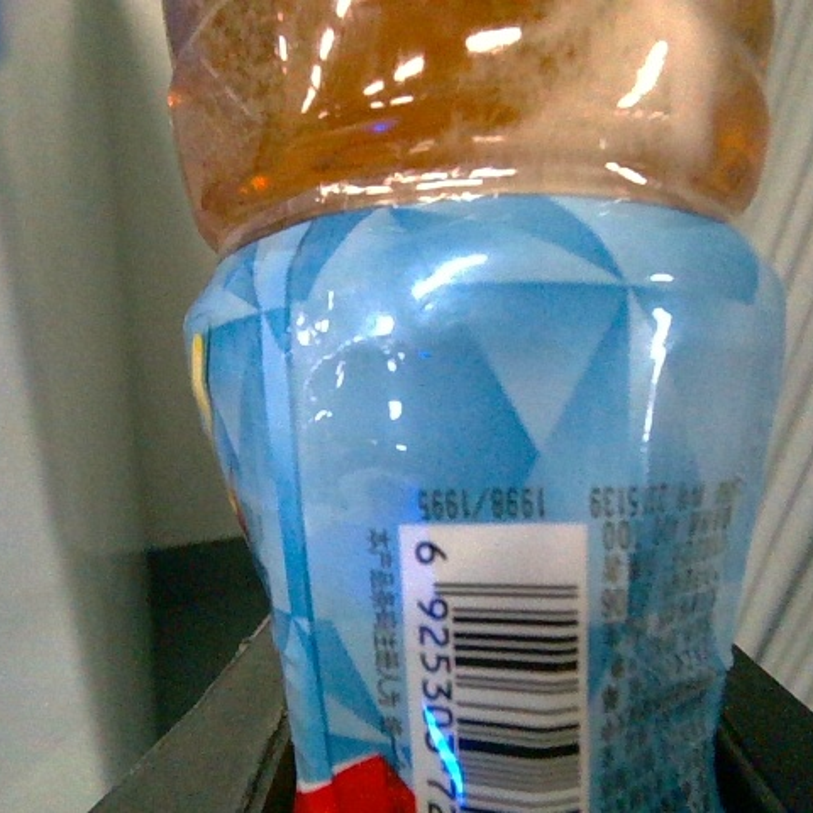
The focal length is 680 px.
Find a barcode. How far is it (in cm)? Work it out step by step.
Position in the image: (508, 680)
Edges: (407, 670), (585, 667)
Apparent size = √((585 − 407)² + (670 − 667)²) = 178 px
Physical size ≈ 1.7 cm
Distance from the camera = focal length × physical size / apparent size = 680 × 1.7 / 178 = 6.5 cm
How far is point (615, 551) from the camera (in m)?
0.06
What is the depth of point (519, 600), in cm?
6.3
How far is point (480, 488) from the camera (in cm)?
6.3
